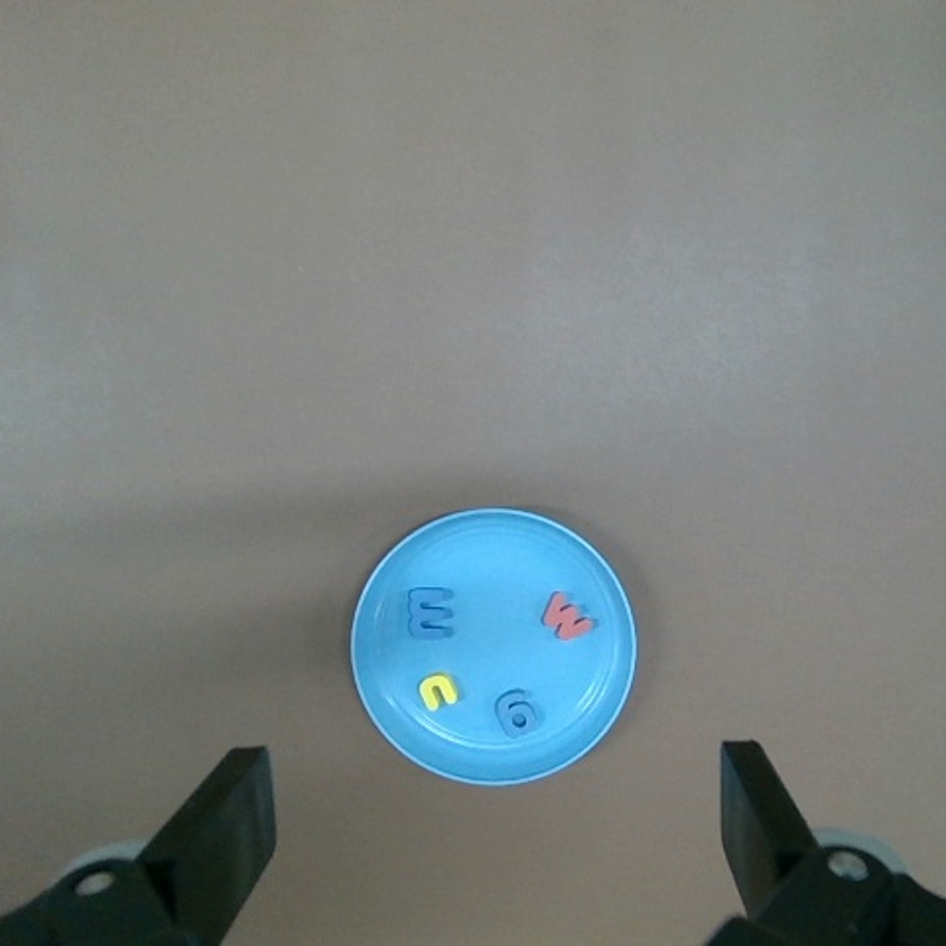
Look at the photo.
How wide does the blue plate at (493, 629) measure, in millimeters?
197 mm
